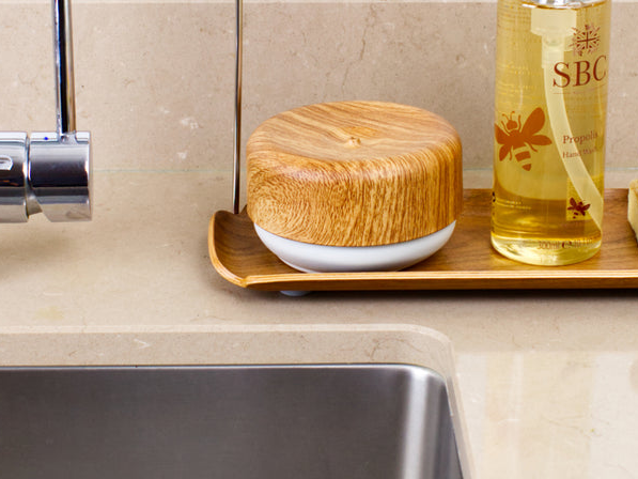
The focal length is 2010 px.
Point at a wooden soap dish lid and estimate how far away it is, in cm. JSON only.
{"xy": [354, 172], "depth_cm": 102.6}
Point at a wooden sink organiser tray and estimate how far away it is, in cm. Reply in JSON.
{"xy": [504, 273], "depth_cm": 105.8}
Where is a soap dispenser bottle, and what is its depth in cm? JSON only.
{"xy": [548, 104], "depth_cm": 104.5}
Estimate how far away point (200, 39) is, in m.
1.188
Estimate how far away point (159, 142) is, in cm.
120.7
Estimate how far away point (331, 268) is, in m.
1.049
